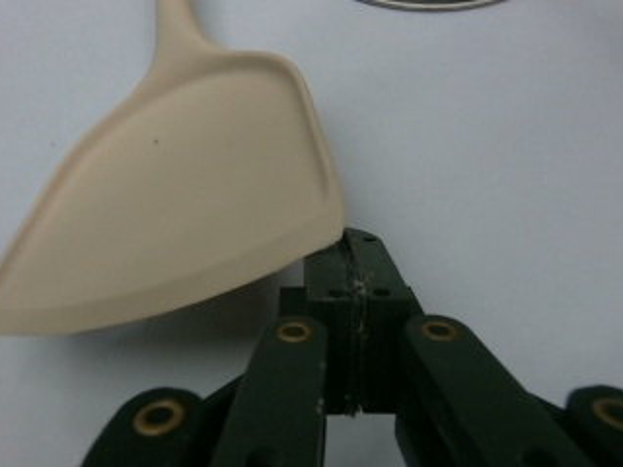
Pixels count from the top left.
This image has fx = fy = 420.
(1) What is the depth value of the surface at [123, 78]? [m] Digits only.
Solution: 0.163
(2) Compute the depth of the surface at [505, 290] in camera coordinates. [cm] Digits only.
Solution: 12.9
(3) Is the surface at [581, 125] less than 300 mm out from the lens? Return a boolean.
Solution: true
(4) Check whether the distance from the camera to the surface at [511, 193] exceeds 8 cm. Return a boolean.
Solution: true
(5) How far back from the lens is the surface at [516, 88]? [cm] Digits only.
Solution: 15.6
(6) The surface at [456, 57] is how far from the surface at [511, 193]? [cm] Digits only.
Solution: 6.0
